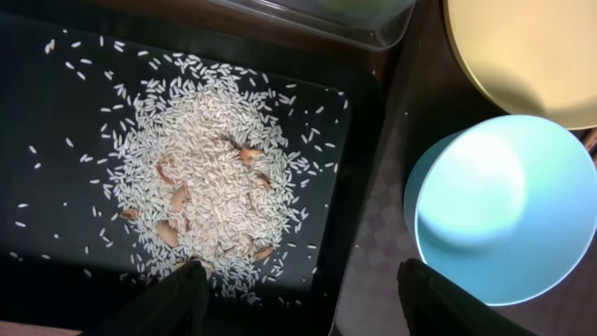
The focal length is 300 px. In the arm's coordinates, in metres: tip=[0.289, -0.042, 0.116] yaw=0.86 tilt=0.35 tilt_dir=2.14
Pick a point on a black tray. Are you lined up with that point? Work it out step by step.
Black tray: at (48, 107)
Going straight down, the gripper lands at: (282, 194)
Gap right in the picture ≈ -0.152 m
Gap up in the picture ≈ 0.059 m
Picture right, in the arm's axes = (cos(yaw), sin(yaw)) = (cos(0.86), sin(0.86)) = (0.652, 0.758)
Picture up, in the arm's axes = (-sin(yaw), cos(yaw)) = (-0.758, 0.652)
Move = gap right × picture right + gap up × picture up = -0.152 × (0.652, 0.758) + 0.059 × (-0.758, 0.652) = (-0.144, -0.077) m
Goal = tip + move = (0.289, -0.042) + (-0.144, -0.077) = (0.145, -0.119) m
Distance to move = √((-0.144)² + (-0.077)²) = 0.163 m
Lined up (within 0.02 m)? 0.163 ≥ 0.02, so no
